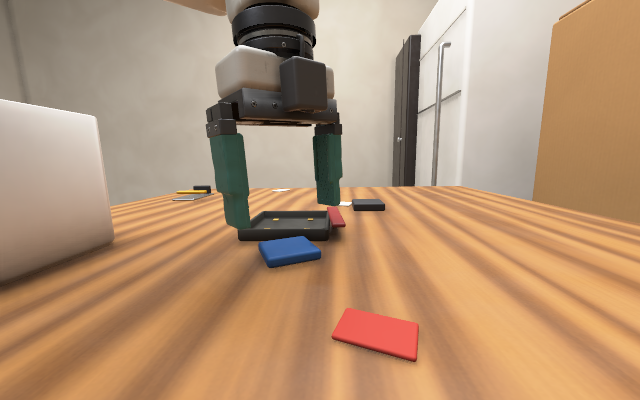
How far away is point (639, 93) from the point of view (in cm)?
59.1

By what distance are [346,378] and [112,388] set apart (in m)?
0.096

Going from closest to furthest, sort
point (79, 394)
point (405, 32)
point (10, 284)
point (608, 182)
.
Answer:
point (79, 394) < point (10, 284) < point (608, 182) < point (405, 32)

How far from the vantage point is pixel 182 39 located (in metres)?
2.193

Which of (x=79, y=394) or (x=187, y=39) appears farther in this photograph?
(x=187, y=39)

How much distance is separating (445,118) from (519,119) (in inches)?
12.73

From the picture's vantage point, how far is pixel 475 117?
3.919ft

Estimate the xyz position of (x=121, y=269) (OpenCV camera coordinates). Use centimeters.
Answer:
(-17.2, 6.0, 21.7)

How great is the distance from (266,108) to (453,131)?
1337 mm

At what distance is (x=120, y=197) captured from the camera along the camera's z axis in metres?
2.458

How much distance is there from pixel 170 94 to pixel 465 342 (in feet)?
9.114

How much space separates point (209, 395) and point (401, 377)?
0.256 ft

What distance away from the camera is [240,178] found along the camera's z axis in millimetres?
192

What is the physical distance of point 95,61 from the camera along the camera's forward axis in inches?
89.11

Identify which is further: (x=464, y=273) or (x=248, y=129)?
(x=248, y=129)

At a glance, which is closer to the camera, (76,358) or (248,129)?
(76,358)

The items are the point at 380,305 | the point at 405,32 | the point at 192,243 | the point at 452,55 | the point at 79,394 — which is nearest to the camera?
the point at 79,394

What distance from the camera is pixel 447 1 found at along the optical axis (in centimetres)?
133.4

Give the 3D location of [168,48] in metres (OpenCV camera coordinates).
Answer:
(-1.337, -1.337, 2.211)

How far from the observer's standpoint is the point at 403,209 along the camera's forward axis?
450mm

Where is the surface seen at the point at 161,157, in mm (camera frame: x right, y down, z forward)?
(-1500, -402, 2372)

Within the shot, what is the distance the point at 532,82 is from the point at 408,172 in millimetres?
863

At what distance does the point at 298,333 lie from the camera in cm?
13.3
